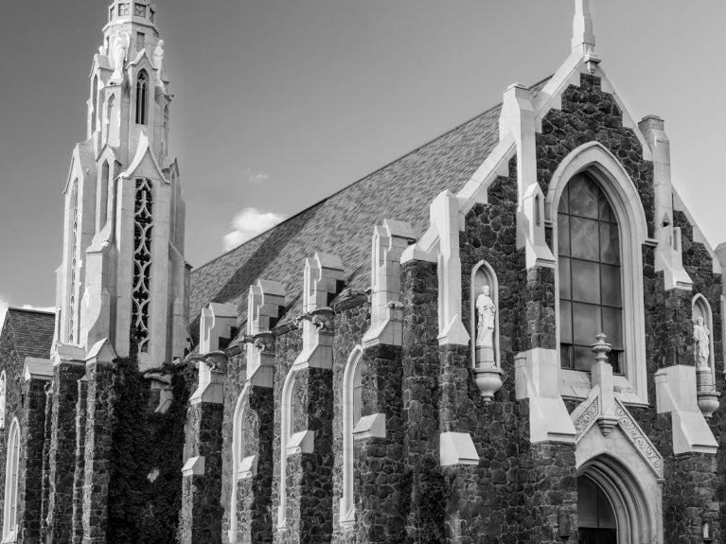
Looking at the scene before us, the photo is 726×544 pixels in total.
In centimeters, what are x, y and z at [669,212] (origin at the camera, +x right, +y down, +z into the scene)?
(748, -145, 2977)

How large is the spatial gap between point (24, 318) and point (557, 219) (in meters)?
22.7

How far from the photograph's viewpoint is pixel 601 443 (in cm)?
2707

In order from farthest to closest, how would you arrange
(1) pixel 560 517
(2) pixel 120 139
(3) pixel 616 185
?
(2) pixel 120 139
(3) pixel 616 185
(1) pixel 560 517

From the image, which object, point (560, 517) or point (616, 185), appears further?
point (616, 185)

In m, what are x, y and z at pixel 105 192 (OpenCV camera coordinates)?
(-8.41, -2.60, 39.94)

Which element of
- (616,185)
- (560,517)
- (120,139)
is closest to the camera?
(560,517)

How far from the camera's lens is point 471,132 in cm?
3417

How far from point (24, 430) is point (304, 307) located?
13503mm

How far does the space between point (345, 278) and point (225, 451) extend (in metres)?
6.71

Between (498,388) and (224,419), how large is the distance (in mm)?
11016

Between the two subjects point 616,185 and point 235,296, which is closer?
point 616,185

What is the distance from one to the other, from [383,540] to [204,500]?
365 inches

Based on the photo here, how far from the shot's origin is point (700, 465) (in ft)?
89.8

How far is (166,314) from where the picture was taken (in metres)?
38.7

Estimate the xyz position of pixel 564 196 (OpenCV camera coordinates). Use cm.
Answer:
(481, -181, 2913)

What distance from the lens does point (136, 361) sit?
37261 mm

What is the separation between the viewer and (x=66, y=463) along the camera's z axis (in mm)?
36705

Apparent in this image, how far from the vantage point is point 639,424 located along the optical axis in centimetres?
2797

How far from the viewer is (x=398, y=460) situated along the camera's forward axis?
26.1m

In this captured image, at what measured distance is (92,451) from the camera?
35.1m

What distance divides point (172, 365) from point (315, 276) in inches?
329
